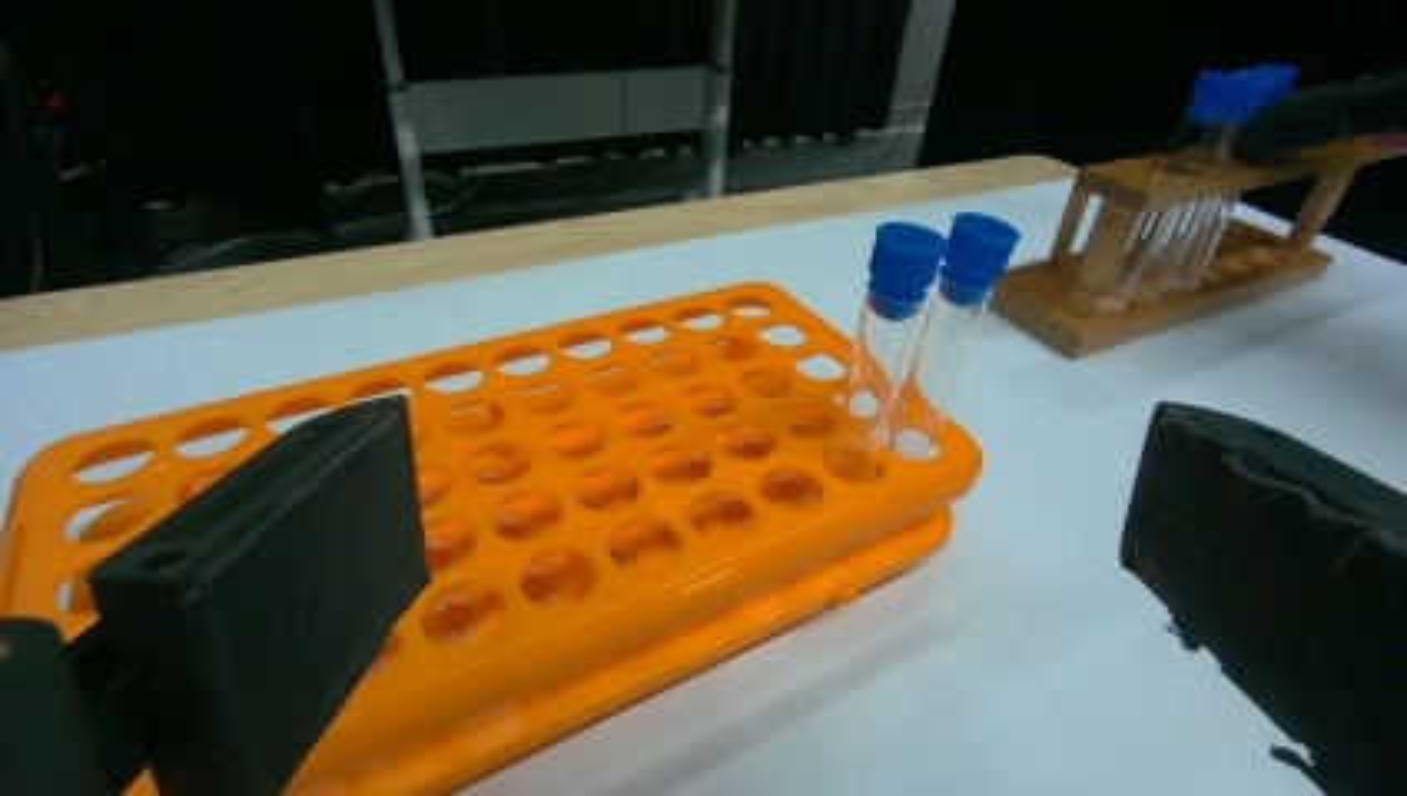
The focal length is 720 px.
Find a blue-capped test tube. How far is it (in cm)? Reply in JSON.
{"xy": [907, 253], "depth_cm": 16.3}
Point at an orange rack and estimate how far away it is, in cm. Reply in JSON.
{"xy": [648, 529], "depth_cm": 18.5}
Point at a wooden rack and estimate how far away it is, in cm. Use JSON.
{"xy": [1262, 263], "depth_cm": 43.1}
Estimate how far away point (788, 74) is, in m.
2.38
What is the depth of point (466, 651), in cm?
15.2
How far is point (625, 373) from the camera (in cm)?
23.8
